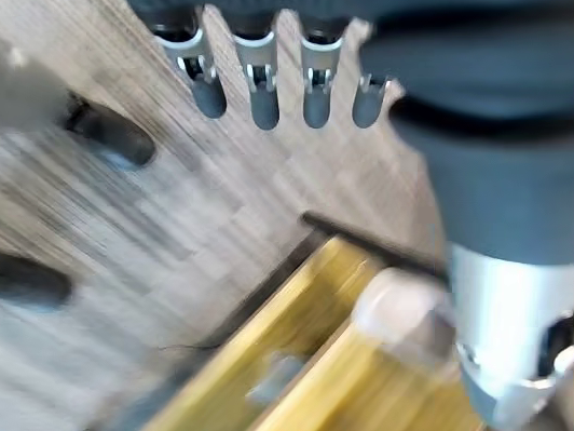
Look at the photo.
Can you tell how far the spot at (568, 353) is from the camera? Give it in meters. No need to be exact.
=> 0.10
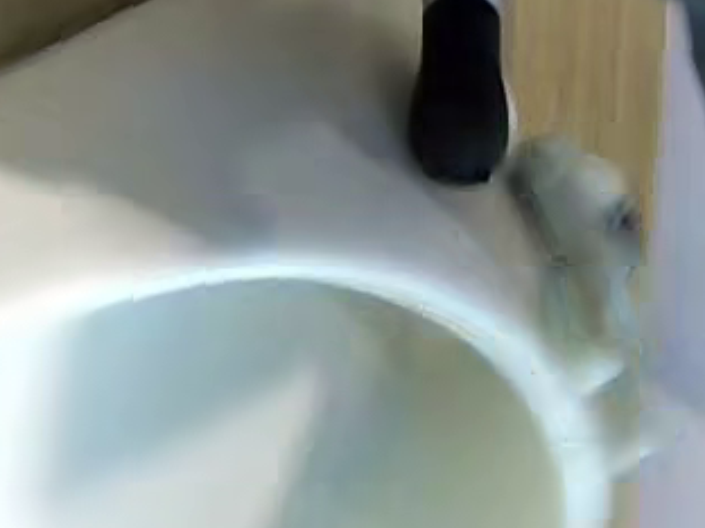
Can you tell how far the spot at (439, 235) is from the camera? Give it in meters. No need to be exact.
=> 0.11
